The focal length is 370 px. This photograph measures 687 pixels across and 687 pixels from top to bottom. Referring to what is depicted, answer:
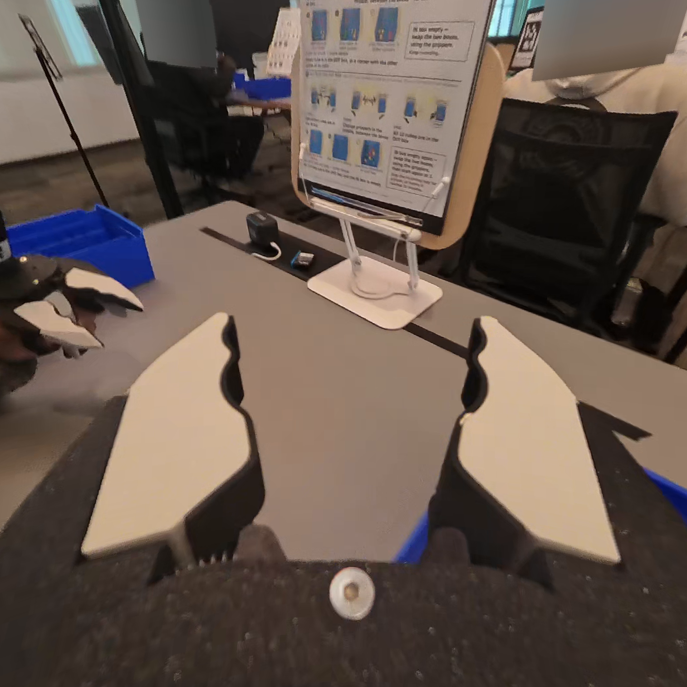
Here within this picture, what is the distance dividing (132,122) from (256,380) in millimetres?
5547

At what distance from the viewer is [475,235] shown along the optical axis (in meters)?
1.348

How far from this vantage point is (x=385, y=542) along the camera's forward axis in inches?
14.08

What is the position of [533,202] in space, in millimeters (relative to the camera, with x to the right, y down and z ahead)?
(599, -442, 1125)

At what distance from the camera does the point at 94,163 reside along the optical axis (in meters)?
4.061

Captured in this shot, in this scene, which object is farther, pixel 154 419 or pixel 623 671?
pixel 154 419

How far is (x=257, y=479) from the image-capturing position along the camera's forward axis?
7.5 cm

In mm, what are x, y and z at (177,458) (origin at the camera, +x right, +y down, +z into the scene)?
(-32, 23, 73)

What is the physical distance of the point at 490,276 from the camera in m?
1.403

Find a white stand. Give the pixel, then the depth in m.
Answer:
(375,291), 0.677 m

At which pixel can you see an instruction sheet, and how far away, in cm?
(395, 60), 44.8 cm

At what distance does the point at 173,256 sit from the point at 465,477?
88.0 cm

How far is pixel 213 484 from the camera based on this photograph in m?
0.068

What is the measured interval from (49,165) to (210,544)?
5.451m

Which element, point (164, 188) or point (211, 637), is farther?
point (164, 188)

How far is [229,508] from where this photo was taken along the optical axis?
0.069 meters

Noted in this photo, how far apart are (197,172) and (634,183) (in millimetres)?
2524

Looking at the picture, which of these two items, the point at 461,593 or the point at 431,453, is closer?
the point at 461,593

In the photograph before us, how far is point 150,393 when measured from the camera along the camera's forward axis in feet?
0.291
